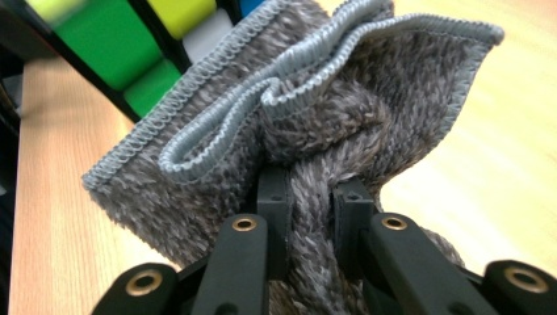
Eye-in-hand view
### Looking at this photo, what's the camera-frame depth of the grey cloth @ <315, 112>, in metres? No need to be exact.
0.08 m

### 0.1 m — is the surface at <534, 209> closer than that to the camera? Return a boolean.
False

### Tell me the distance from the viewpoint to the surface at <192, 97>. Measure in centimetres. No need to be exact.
8 cm

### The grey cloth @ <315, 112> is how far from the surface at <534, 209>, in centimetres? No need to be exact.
19 cm

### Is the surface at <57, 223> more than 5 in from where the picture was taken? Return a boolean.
True

